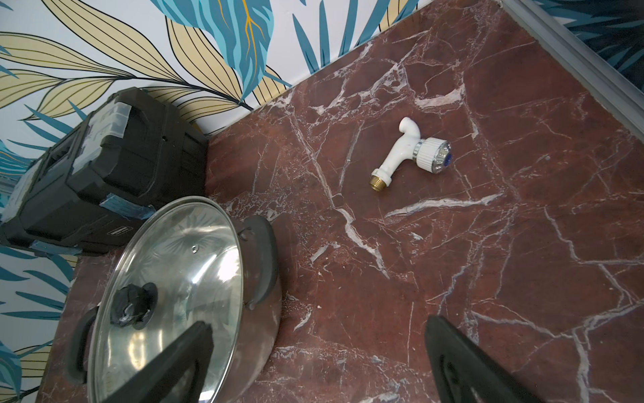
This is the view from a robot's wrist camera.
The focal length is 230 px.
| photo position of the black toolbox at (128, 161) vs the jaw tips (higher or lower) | higher |
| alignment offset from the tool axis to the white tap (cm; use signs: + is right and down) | +13.5, -1.3 |
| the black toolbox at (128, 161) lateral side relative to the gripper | left |
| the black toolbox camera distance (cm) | 36.3 |
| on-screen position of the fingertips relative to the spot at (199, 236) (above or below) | below |
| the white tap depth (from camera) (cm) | 27.2 |
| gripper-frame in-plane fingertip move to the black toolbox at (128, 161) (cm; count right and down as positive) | -30.5, +2.5 |
